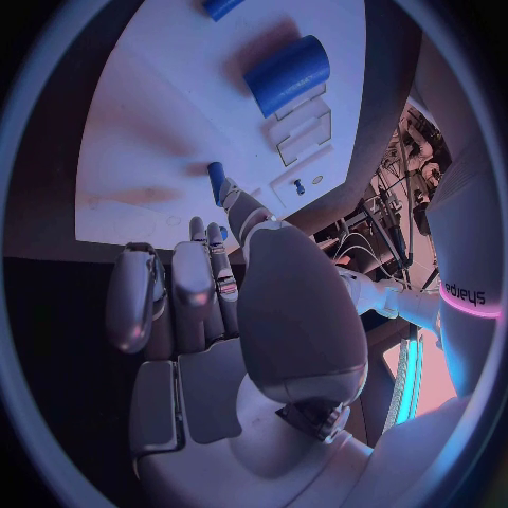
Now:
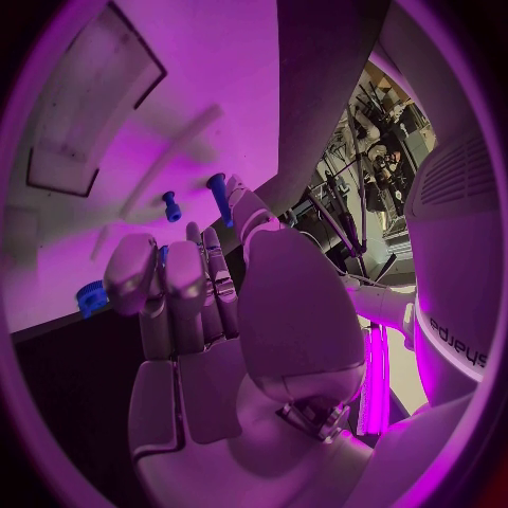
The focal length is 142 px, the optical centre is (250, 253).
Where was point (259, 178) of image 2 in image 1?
[334, 184]
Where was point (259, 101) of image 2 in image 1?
[344, 143]
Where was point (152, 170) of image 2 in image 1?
[296, 167]
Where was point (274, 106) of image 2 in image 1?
[350, 145]
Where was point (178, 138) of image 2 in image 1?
[312, 156]
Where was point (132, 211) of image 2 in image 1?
[276, 184]
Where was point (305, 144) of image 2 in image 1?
[363, 164]
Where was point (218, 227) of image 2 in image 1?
[299, 215]
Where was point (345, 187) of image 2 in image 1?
[397, 205]
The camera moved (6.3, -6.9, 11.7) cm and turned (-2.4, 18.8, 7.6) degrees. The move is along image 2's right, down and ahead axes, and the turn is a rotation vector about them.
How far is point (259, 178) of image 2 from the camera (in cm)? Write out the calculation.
Same point in image 1: (334, 184)
Lens distortion: too large to triangulate
Depth by eye ≈ 20.8 cm
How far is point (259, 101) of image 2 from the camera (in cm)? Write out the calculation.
Same point in image 1: (344, 143)
Lens distortion: too large to triangulate
Depth by eye ≈ 8.9 cm
